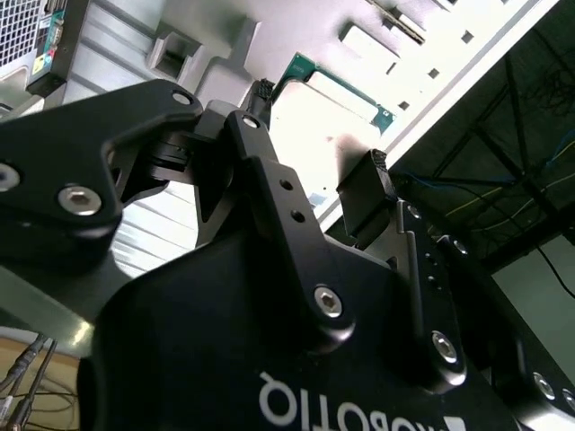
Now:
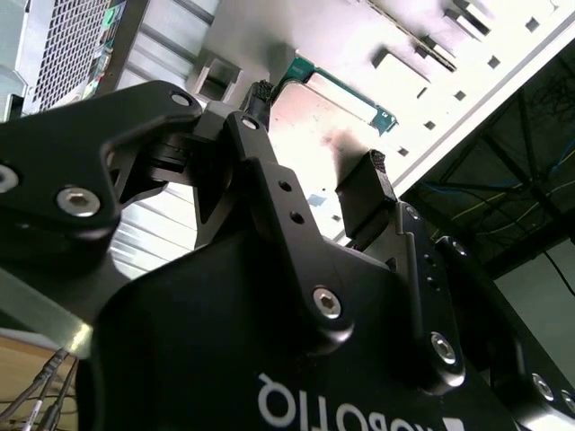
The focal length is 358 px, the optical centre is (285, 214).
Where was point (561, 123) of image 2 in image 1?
[555, 117]
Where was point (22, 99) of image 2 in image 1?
out of view
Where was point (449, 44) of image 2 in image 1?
[418, 16]
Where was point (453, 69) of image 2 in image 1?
[421, 41]
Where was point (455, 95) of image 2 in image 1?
[429, 73]
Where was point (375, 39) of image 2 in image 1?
[340, 11]
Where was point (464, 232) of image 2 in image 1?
[459, 228]
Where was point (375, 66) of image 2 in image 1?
[341, 40]
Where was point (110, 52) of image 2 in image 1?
[60, 24]
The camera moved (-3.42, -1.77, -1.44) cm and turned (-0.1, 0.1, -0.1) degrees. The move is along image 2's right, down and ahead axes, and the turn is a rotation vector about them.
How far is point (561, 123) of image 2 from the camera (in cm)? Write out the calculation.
Same point in image 1: (555, 117)
Lens distortion: small
Without the rotation = (555, 117) rotated by (0.1, -0.1, 0.1) degrees = (554, 117)
Shift in x = 554 - 561 = -7 px, too small to triangulate
Estimated depth ~ 127.1 cm
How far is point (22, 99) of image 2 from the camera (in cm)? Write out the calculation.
Same point in image 1: out of view, so can't triangulate
Estimated depth ~ 20.1 cm
